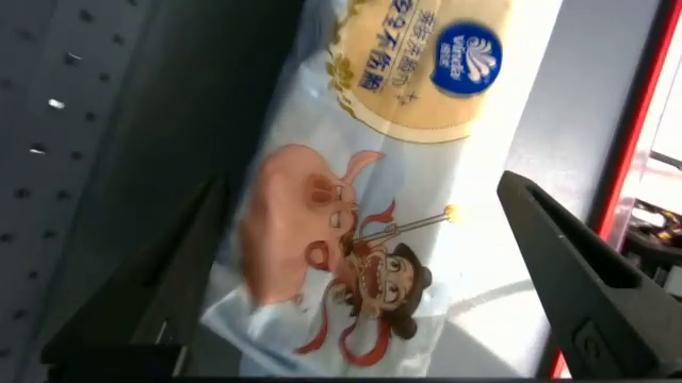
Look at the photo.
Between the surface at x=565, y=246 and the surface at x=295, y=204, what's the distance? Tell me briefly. ~0.08 metres
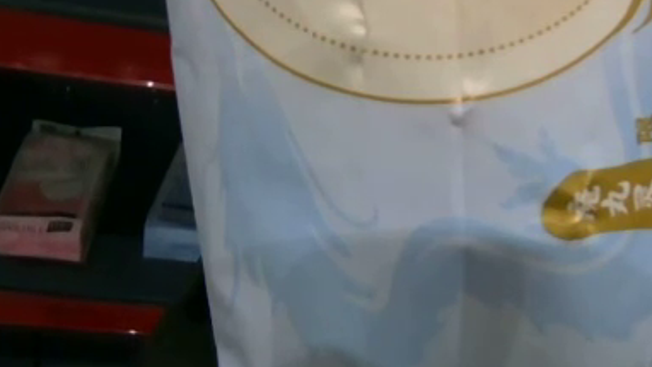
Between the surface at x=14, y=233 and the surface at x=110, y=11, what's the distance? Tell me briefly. ~0.44 metres
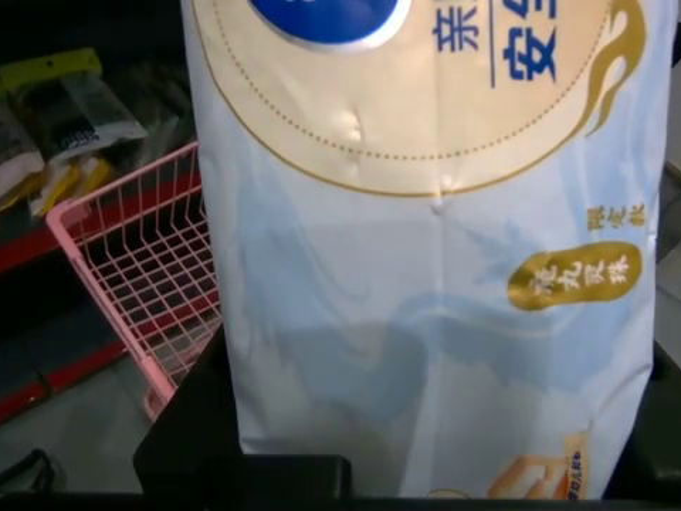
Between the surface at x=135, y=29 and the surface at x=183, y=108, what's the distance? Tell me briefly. ~0.19 metres
